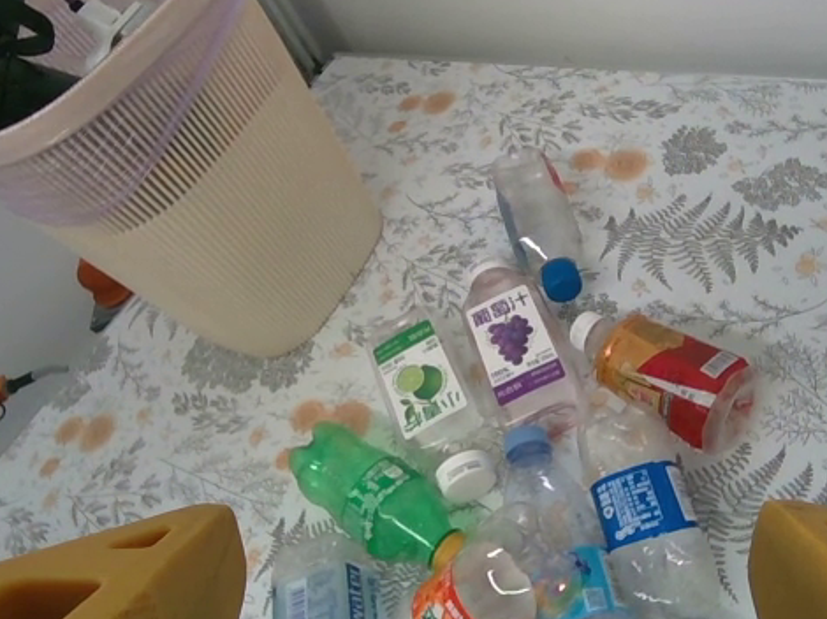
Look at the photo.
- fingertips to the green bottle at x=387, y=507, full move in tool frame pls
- left 6.9 centimeters, down 25.8 centimeters, forward 27.2 centimeters
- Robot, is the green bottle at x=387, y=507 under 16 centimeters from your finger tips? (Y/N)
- N
